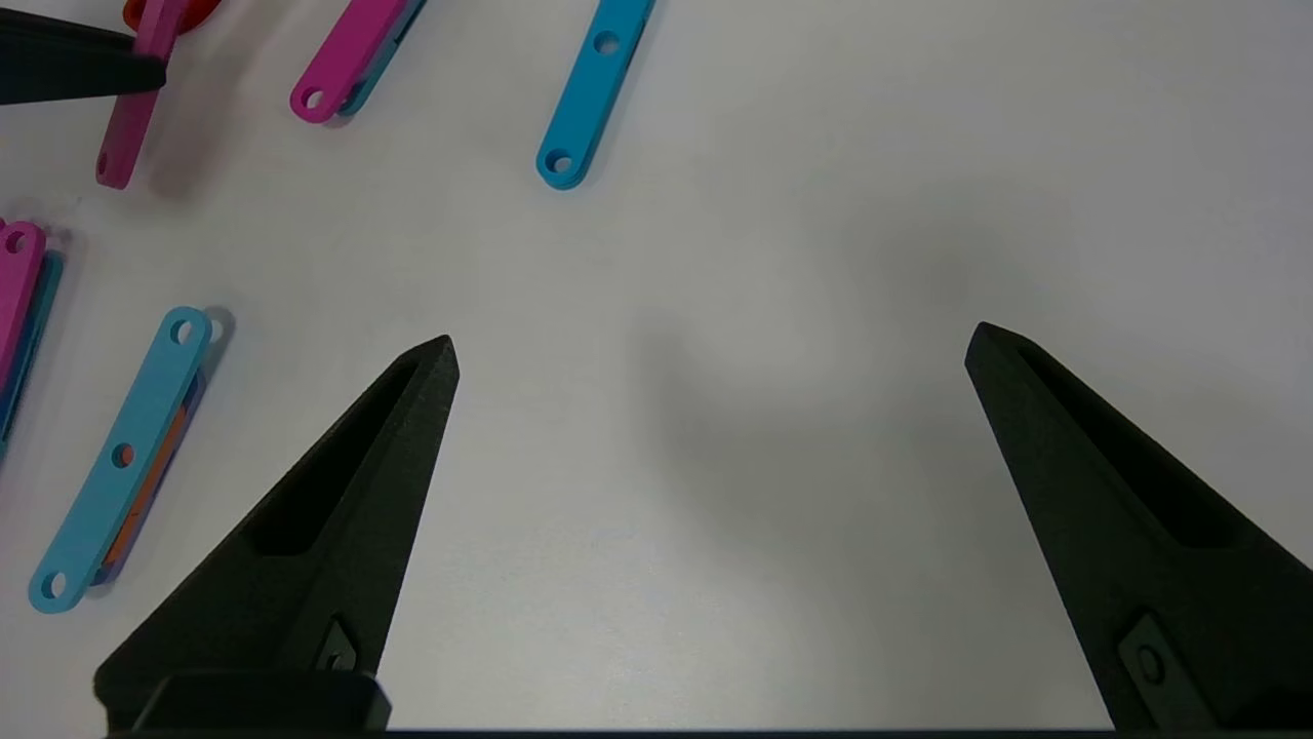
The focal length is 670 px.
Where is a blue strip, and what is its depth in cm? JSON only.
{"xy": [612, 37], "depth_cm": 25.3}
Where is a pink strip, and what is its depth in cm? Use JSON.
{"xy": [353, 42], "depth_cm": 26.0}
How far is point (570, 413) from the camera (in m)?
0.233
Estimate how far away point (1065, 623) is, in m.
0.198
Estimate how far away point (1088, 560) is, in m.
0.090
